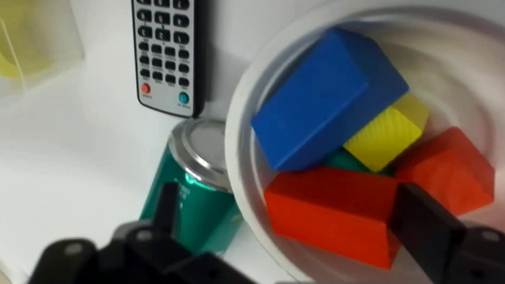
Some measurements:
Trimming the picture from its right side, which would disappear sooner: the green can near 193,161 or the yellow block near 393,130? The yellow block
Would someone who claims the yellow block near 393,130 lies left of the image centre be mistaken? Yes
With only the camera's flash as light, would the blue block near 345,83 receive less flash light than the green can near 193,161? No
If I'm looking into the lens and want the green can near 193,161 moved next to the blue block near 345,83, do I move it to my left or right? Left
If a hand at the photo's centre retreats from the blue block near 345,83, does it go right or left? Left
